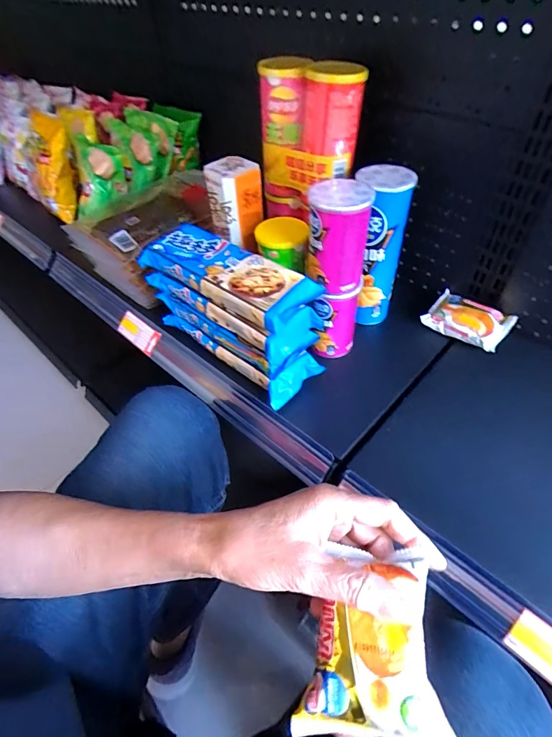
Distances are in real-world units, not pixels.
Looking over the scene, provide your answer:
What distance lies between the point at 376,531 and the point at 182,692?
1.864ft

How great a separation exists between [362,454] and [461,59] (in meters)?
0.468

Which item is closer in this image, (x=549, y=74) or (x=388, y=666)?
(x=388, y=666)

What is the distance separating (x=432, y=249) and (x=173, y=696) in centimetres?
80.1

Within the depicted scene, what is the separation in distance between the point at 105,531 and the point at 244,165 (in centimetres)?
44.9

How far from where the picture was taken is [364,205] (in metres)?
0.407

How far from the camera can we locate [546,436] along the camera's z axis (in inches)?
20.13

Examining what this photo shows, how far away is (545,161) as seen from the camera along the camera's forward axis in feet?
1.460

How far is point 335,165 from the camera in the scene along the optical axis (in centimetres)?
50.4

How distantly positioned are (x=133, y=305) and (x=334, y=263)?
35.1 cm

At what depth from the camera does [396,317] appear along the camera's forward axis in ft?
2.264

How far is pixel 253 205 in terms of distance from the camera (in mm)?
530

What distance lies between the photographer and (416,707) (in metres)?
0.214

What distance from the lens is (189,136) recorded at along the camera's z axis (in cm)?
78.3

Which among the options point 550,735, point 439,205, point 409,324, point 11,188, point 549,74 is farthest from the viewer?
point 11,188

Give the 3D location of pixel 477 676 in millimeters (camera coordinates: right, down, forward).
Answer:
(137, 210, 268)

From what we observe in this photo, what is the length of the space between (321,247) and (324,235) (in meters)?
0.013

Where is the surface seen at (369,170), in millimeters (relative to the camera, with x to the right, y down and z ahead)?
(118, -248, 493)

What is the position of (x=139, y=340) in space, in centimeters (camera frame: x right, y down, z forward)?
(-21.8, -4.4, 62.6)

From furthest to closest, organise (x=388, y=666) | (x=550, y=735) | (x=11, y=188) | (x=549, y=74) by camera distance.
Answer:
(x=11, y=188)
(x=549, y=74)
(x=550, y=735)
(x=388, y=666)

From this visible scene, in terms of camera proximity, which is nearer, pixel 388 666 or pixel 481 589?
pixel 388 666

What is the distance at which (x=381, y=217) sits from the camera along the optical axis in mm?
482

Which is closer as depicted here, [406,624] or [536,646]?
[406,624]
